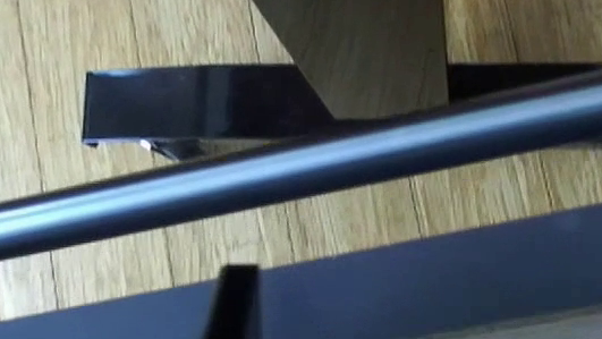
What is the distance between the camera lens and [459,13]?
884 mm

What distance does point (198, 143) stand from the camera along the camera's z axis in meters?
0.862

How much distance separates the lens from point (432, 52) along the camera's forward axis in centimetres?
53.2

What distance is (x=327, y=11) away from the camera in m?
0.458

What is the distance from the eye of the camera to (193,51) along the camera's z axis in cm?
93.4

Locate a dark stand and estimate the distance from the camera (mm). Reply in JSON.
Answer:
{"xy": [204, 104], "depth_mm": 782}

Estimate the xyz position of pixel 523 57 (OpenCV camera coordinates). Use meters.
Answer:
(0.231, -0.116, 0.864)

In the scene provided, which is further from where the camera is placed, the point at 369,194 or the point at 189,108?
the point at 369,194

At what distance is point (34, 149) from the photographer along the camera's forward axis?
37.59 inches

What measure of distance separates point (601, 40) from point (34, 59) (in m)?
0.624

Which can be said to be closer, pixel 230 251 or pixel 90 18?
pixel 230 251

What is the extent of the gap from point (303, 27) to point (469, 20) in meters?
0.442

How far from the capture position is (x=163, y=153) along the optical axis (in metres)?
0.863

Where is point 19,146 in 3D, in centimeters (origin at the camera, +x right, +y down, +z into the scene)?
(-32.0, -2.5, 95.8)

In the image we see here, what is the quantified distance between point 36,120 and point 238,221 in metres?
0.266

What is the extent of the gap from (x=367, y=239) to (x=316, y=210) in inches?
2.48

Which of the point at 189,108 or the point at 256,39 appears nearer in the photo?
the point at 189,108

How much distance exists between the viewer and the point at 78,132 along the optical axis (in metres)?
0.947
